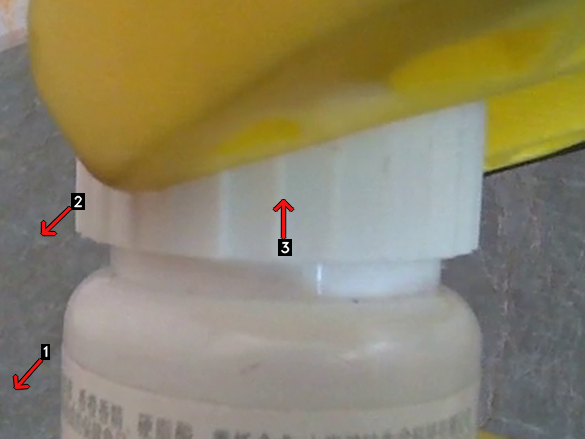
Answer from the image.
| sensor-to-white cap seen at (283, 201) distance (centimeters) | 5 |
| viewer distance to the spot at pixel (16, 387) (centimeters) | 29 |
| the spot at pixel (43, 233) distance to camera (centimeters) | 36 |
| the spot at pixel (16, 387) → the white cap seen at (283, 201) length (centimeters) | 28 |
